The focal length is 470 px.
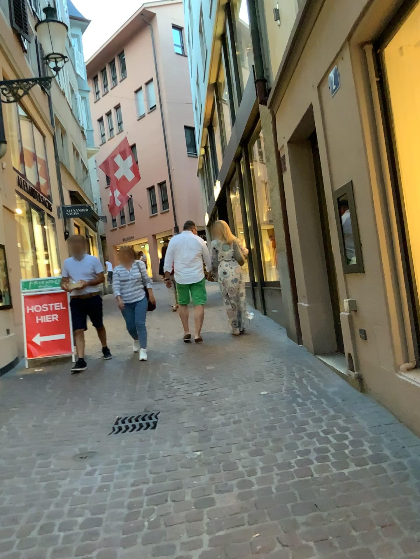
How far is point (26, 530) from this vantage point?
7.63 ft

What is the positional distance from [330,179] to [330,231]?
436 mm

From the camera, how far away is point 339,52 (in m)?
3.10

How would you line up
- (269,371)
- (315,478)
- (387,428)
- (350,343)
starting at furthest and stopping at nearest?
(269,371)
(350,343)
(387,428)
(315,478)

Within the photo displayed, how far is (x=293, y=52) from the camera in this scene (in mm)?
4105

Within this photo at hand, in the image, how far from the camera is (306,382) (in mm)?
4062

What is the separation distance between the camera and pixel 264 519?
2.16m

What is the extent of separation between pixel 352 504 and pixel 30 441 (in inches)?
94.6

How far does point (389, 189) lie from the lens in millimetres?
2912

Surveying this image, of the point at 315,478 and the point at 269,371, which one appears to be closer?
the point at 315,478

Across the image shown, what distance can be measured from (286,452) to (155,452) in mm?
870

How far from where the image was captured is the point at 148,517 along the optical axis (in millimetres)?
2318

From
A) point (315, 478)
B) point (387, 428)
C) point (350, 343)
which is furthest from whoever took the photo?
point (350, 343)

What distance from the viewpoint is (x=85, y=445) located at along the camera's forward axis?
3316 mm

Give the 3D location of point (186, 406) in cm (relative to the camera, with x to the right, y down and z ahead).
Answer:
(-20, 112, 394)

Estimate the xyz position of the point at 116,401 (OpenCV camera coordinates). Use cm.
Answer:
(-86, 119, 432)

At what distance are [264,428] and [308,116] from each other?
105 inches

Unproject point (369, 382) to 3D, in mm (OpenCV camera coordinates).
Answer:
(1167, 791, 3391)

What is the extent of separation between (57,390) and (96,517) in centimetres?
268

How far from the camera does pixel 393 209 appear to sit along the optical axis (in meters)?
2.89

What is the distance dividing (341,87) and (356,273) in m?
1.31

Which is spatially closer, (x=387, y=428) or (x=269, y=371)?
(x=387, y=428)
